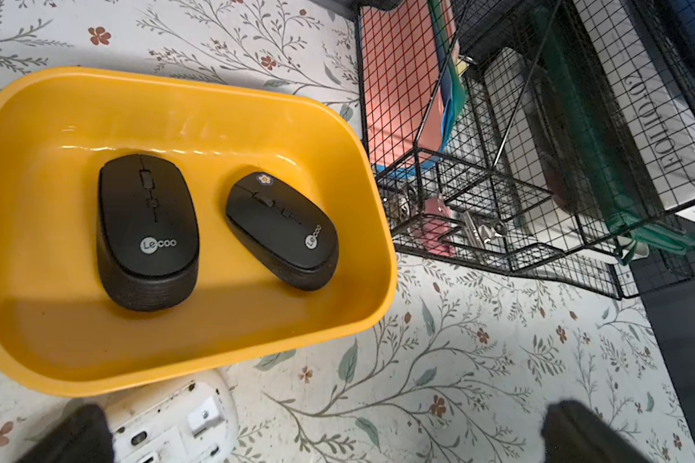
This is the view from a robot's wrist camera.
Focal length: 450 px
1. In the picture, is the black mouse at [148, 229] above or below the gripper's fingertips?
above
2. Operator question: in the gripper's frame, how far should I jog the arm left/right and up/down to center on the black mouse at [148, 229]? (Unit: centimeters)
10.5 to the left, 6.4 down
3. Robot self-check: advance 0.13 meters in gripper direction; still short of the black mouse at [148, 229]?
yes
